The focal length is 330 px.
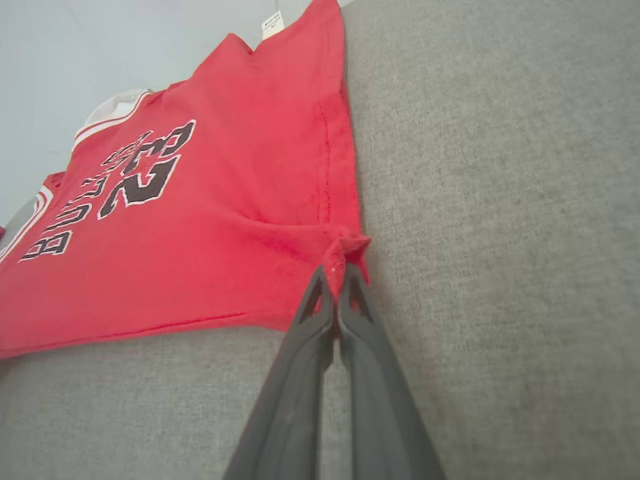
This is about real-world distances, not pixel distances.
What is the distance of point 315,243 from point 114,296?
5.31 inches

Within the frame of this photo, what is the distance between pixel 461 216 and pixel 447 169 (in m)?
0.023

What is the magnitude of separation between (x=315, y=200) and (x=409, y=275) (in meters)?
0.060

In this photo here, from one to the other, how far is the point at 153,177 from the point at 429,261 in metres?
0.215

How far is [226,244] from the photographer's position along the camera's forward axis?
16.3cm

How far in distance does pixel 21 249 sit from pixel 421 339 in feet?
1.173

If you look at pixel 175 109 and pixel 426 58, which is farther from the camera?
pixel 175 109

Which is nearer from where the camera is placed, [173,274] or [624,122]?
[624,122]

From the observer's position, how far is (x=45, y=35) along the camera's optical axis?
0.530m

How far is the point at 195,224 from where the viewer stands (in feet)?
0.598

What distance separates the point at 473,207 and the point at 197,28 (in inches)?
21.03

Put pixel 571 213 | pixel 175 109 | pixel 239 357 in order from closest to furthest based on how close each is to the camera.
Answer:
1. pixel 571 213
2. pixel 239 357
3. pixel 175 109

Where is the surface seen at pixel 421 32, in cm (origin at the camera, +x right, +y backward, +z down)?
(5.8, -18.6, -11.7)

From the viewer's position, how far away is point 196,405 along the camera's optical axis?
129mm

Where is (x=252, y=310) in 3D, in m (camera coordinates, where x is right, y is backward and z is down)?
(-0.028, -0.137, 0.030)

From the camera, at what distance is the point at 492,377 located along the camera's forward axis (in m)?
0.081

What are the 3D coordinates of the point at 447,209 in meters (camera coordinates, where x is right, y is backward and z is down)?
(0.045, -0.113, -0.011)

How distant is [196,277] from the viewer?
166mm

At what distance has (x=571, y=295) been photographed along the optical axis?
0.081 meters

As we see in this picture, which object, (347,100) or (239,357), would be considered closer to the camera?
(239,357)

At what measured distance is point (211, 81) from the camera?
0.265m

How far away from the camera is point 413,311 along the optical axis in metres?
0.101

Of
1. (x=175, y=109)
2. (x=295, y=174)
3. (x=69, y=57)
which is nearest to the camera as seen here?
(x=295, y=174)
